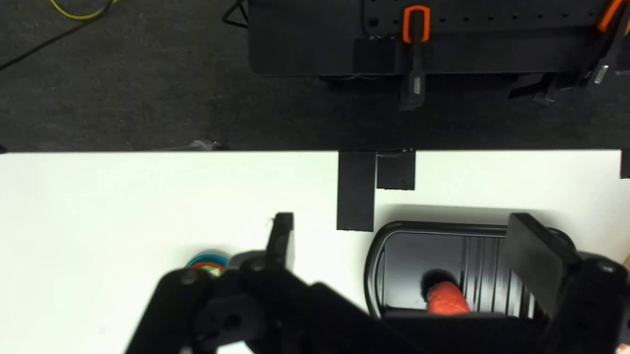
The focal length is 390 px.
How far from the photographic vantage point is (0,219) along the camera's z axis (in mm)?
631

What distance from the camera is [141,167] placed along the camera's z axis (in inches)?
22.72

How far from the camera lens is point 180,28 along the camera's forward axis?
1.460 metres

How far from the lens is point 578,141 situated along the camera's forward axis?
4.099ft

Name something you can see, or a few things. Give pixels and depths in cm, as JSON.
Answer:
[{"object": "toy", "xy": [447, 301], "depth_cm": 47.6}]

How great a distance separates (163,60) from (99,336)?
1.122 meters

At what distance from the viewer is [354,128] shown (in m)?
1.389

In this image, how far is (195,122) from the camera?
1.496 meters

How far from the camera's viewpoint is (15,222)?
2.062ft

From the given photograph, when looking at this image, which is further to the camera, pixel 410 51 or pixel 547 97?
pixel 547 97

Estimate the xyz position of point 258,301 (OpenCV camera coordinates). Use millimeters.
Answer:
(-15, 33, 105)

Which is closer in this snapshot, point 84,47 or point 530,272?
point 530,272

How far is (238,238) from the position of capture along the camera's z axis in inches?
22.18

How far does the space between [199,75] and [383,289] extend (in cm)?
119.5

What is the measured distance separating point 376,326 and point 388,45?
1.440ft

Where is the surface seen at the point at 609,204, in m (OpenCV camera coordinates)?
(0.361, 0.034, 0.476)

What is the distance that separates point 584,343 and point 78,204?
2.194 ft

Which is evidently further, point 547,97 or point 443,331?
point 547,97
